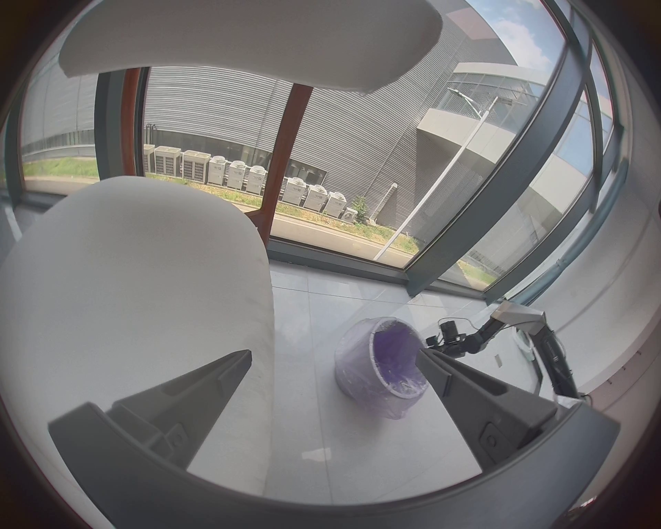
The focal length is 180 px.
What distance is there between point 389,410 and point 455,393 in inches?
16.72

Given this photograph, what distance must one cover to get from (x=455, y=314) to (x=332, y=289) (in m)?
1.00

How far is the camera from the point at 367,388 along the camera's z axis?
0.36 meters

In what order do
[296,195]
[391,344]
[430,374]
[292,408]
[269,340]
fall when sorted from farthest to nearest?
1. [296,195]
2. [391,344]
3. [292,408]
4. [269,340]
5. [430,374]

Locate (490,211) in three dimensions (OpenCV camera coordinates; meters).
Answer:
(0.691, -0.234, 0.605)

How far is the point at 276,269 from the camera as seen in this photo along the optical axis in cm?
70.8

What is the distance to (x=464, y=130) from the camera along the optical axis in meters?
0.48

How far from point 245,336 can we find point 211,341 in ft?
0.08

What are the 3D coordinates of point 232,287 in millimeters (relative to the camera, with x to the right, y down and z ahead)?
(-83, 18, 136)

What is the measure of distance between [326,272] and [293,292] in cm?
20.9

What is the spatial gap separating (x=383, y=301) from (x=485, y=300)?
1.69 metres

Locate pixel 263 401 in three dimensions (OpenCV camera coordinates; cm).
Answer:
(-4.6, 9.2, 9.8)

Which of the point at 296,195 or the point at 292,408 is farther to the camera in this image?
the point at 296,195

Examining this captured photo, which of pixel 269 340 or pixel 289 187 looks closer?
pixel 269 340

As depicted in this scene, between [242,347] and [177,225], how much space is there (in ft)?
0.46

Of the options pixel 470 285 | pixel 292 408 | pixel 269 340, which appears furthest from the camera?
pixel 470 285

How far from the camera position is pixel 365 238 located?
0.84m

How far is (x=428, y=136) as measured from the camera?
506 mm

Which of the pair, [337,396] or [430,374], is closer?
[430,374]

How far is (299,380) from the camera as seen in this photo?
0.47m

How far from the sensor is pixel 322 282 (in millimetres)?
776

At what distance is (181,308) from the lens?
0.10m

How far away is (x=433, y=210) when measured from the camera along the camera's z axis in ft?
2.46
